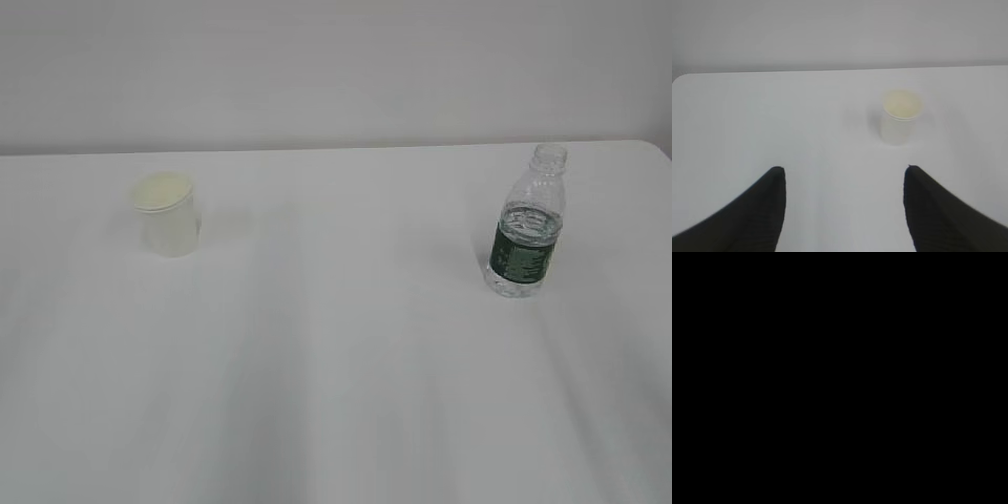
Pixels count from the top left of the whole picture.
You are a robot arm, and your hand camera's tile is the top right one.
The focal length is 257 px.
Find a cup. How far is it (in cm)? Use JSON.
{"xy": [901, 116], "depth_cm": 44.1}
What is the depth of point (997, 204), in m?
0.402
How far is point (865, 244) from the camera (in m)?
0.358
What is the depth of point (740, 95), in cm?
56.2
